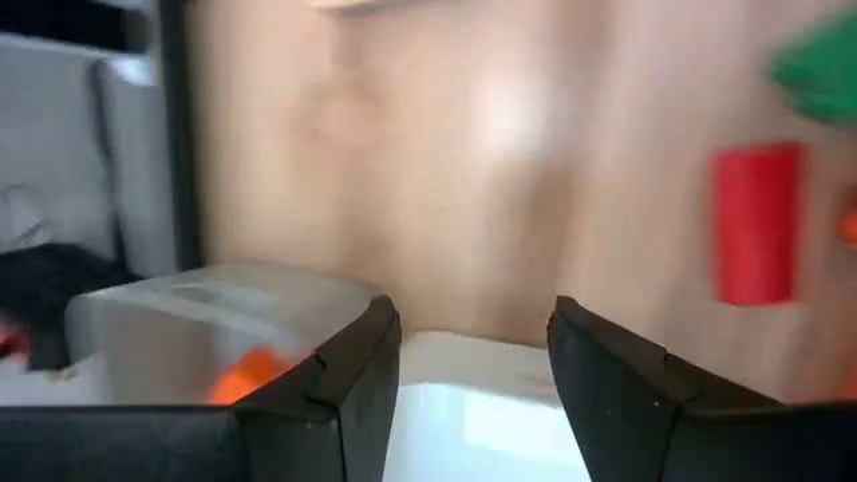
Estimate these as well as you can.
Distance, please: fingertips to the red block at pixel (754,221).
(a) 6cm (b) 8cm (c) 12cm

(c) 12cm

